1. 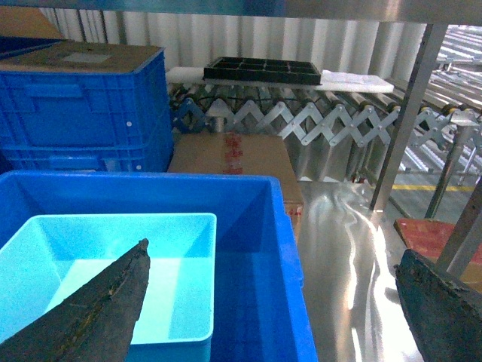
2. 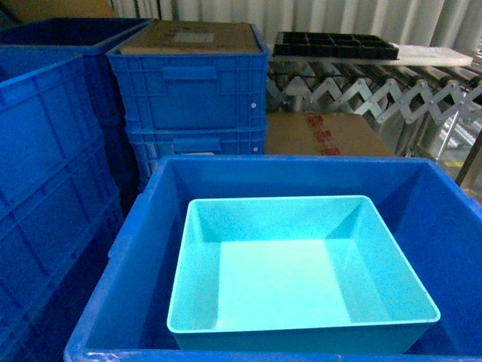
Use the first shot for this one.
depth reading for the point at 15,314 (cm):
46
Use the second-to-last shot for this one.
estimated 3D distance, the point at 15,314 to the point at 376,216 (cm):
98
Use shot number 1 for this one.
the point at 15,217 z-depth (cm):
52
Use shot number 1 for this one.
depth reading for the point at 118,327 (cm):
8
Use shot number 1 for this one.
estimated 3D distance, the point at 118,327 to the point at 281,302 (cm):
29
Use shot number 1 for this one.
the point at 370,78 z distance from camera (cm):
134
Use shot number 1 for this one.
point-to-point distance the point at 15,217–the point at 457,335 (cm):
64
